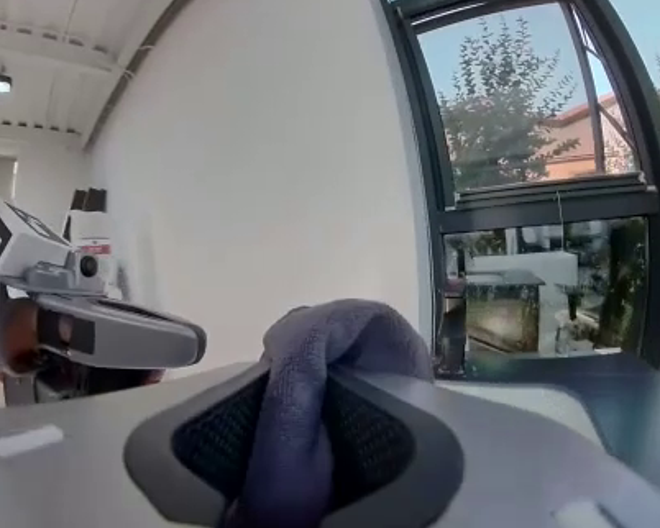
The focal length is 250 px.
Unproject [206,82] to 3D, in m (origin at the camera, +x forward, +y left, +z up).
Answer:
(0.904, 0.573, 0.859)

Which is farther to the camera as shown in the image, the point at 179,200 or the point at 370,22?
the point at 179,200

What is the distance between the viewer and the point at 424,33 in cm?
72.3

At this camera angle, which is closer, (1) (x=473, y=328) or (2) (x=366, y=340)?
(2) (x=366, y=340)

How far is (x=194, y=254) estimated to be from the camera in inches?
40.79

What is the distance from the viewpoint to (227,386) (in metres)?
0.081

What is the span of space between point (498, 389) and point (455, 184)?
2.048 ft

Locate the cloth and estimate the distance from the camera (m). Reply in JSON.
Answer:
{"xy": [293, 435], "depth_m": 0.088}

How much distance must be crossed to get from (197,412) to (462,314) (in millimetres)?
482

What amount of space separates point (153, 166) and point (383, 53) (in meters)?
1.435

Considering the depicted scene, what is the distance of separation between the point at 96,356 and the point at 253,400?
0.320ft

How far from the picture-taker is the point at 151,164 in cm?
124.6

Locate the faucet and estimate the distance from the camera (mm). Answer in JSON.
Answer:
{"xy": [452, 320], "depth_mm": 453}

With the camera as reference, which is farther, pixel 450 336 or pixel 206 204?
pixel 206 204

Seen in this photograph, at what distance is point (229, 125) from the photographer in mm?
840

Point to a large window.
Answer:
[552, 156]

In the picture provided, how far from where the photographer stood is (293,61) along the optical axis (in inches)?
25.89

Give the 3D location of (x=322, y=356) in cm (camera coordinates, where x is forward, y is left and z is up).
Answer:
(9.4, 0.2, -3.6)

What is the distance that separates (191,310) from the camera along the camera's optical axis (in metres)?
1.105

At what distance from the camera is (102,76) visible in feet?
4.398
